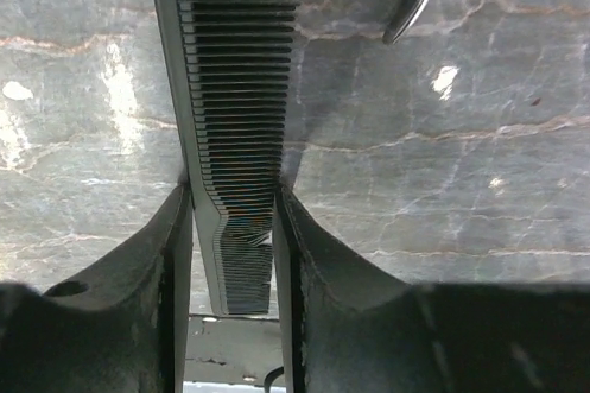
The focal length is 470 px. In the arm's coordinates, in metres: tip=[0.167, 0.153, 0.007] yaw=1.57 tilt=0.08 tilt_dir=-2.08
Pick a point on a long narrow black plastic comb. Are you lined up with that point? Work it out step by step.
Long narrow black plastic comb: at (226, 11)
Where the gripper would land: (235, 196)
Offset right in the image ≈ -0.001 m
Offset up in the image ≈ 0.070 m
Image right, in the arm's axes = (cos(yaw), sin(yaw)) = (cos(1.57), sin(1.57)) = (0.001, 1.000)
Image up, in the arm's axes = (-sin(yaw), cos(yaw)) = (-1.000, 0.001)
Move = offset right × image right + offset up × image up = -0.001 × (0.001, 1.000) + 0.070 × (-1.000, 0.001) = (-0.070, -0.001) m
Goal = tip + move = (0.167, 0.153) + (-0.070, -0.001) = (0.097, 0.152) m
Length of the move = √((-0.070)² + (-0.001)²) = 0.070 m
Lined up (within 0.02 m)? 0.070 ≥ 0.02, so no
